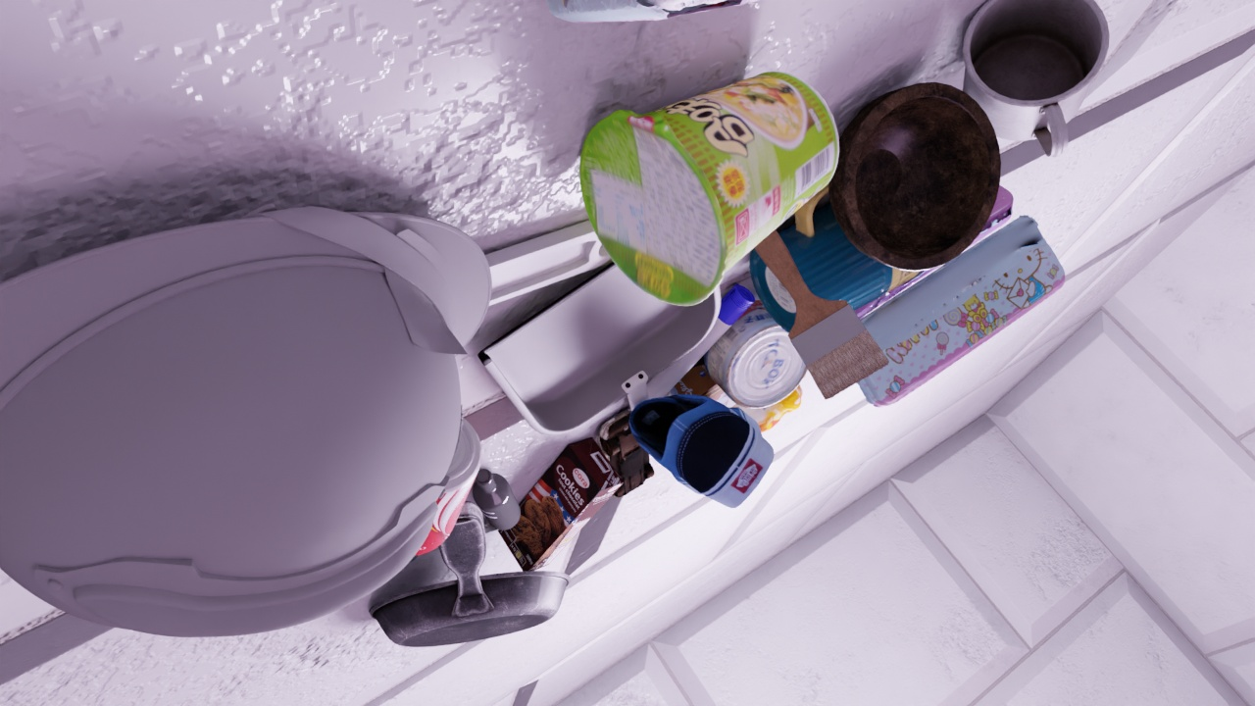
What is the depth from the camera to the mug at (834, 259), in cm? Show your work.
Edges: (749, 261), (919, 275)
Physical span parallel to the image plane: about 12.8 cm
Span in the image = sqrt((919 - 749)^2 + (275 - 261)^2) = 171 px
Focal length: about 900 px
Distance = focal length * physical span / span in the image = 900 * 12.8 / 171 = 67.4 cm
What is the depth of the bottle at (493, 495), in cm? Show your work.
Edges: (480, 468), (510, 529)
Physical span parallel to the image plane: about 5.4 cm
Span in the image = sqrt((510 - 480)^2 + (529 - 468)^2) = 68 px
Distance = focal length * physical span / span in the image = 900 * 5.4 / 68 = 71.5 cm
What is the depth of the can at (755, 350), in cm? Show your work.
Edges: (726, 330), (790, 394)
Physical span parallel to the image plane: about 7.7 cm
Span in the image = sqrt((790 - 726)^2 + (394 - 330)^2) = 91 px
Distance = focal length * physical span / span in the image = 900 * 7.7 / 91 = 76.2 cm
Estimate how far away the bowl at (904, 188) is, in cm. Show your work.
Edges: (916, 83), (916, 270)
Physical span parallel to the image plane: about 12.8 cm
Span in the image = 270 - 83 = 187 px
Distance = focal length * physical span / span in the image = 900 * 12.8 / 187 = 61.6 cm
